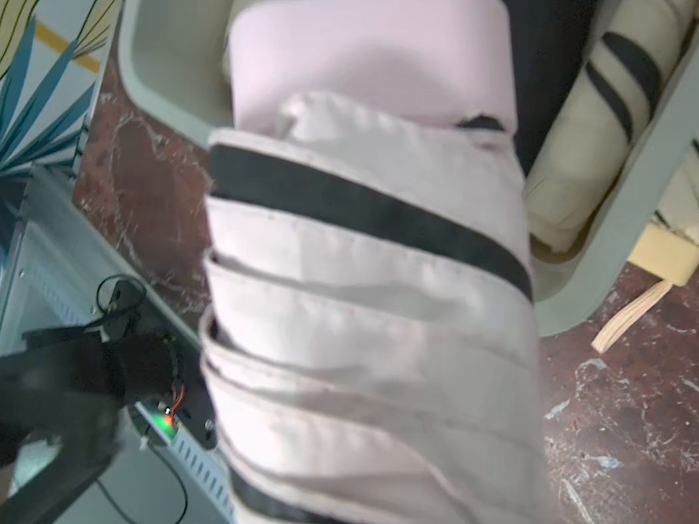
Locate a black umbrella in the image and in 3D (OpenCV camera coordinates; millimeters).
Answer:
(557, 4), at (118, -135, 249)

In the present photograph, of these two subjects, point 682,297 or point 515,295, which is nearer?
point 515,295

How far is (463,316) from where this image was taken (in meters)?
0.064

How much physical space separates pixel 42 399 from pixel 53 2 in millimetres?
580

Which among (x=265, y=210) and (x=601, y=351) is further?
(x=601, y=351)

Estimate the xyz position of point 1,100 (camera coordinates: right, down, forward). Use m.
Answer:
(-0.386, -0.166, 0.577)

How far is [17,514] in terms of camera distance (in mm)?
110

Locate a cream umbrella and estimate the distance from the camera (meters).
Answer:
(605, 129), 0.221 meters

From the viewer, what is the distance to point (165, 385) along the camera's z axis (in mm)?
479

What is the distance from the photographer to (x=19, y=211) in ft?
2.157

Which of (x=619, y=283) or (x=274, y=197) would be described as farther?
(x=619, y=283)

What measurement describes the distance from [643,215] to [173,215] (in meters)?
0.457

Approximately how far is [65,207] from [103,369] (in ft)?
0.907

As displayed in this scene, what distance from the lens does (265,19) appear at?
0.079 metres

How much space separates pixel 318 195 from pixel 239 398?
2.8 centimetres

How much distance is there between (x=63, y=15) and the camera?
0.574 m

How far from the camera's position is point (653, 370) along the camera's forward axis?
0.261 meters

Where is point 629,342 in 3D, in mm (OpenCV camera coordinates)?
(183, 49, 269)

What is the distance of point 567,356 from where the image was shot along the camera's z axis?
29.0 centimetres
